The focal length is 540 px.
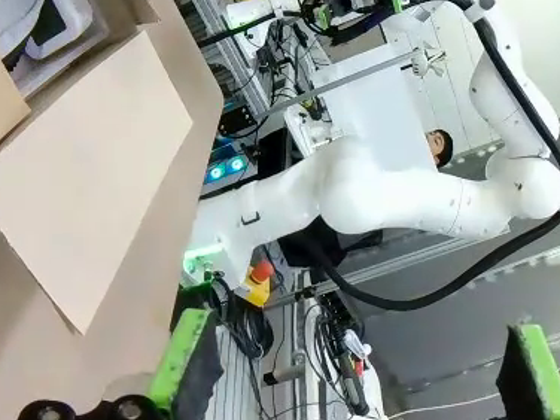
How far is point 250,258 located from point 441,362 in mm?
2153

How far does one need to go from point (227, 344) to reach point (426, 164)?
1330 millimetres

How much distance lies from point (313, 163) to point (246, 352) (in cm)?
43.3

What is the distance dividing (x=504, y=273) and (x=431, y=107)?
1.11m

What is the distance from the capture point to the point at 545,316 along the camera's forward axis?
8.832 feet

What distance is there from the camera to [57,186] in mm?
354

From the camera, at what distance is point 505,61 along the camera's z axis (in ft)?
2.42

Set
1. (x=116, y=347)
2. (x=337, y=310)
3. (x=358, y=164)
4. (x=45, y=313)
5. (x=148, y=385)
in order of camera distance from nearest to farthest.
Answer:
(x=148, y=385) < (x=45, y=313) < (x=116, y=347) < (x=358, y=164) < (x=337, y=310)

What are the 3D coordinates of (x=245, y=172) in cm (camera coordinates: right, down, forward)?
(-16.1, -17.2, 245.2)

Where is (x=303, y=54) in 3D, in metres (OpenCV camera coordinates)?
(0.102, -0.742, 2.507)

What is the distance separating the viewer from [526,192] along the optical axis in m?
0.81

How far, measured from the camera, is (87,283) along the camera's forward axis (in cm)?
34.9

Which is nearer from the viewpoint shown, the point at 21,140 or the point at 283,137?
the point at 21,140

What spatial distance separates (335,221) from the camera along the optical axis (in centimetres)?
88.3

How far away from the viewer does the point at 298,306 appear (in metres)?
1.27

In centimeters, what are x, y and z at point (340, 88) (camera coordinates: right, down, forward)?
(23.4, -47.9, 208.4)

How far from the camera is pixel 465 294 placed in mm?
3049

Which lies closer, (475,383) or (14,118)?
(14,118)

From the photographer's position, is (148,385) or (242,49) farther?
(242,49)

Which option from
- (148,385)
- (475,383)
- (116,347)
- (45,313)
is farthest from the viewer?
(475,383)

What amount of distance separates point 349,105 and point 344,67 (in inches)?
6.22

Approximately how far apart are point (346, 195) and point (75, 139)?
0.55m

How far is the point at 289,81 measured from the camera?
2.19 m
